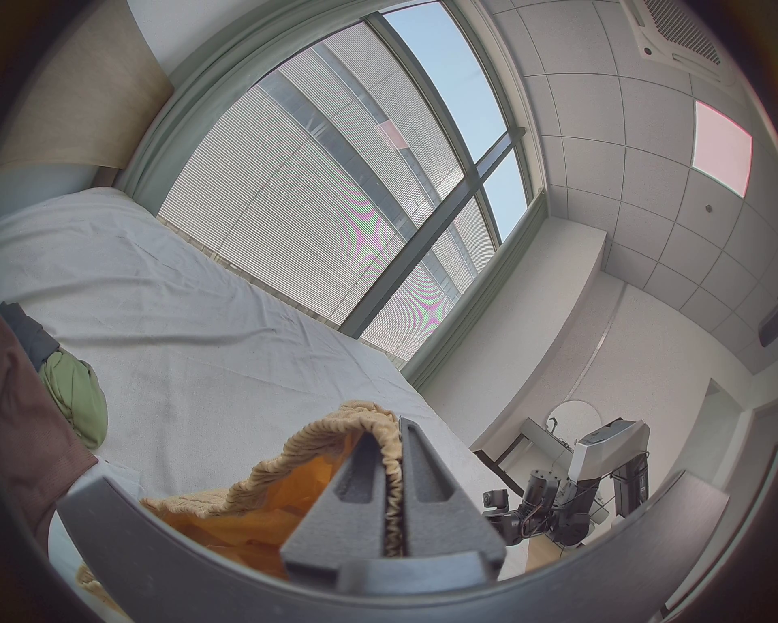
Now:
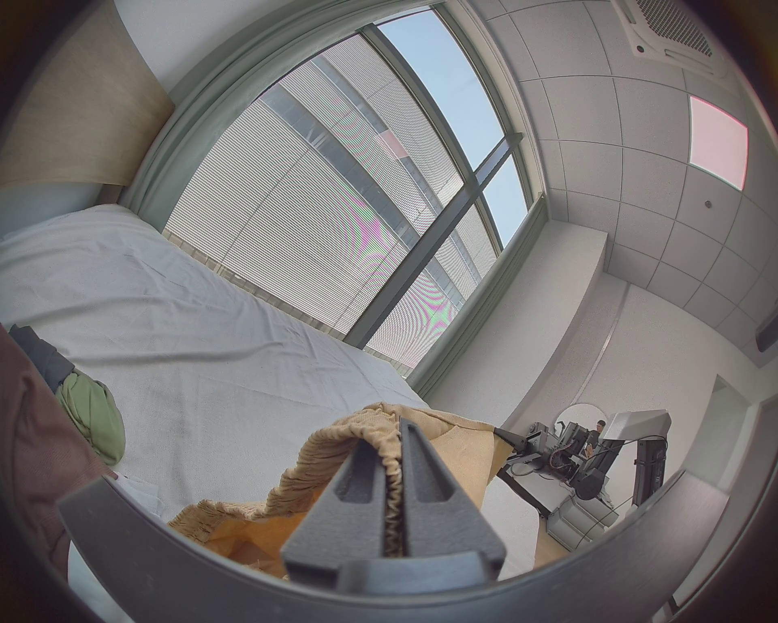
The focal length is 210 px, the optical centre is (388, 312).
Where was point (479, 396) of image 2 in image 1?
[474, 391]
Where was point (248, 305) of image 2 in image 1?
[242, 291]
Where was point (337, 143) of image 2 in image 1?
[336, 133]
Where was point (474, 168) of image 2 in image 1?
[475, 161]
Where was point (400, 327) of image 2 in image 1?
[395, 319]
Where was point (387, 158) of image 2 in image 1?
[388, 150]
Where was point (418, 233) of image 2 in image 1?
[416, 225]
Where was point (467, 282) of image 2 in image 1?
[463, 277]
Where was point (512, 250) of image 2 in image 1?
[510, 245]
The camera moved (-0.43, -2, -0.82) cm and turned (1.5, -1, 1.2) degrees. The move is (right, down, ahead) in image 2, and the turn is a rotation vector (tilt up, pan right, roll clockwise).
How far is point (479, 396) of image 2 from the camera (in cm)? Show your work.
Match in image 1: (474, 391)
Lens distortion: too large to triangulate
Estimated depth ≈ 184.1 cm
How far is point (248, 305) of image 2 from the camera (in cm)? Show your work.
Match in image 1: (242, 291)
Lens distortion: too large to triangulate
Estimated depth ≈ 80.1 cm
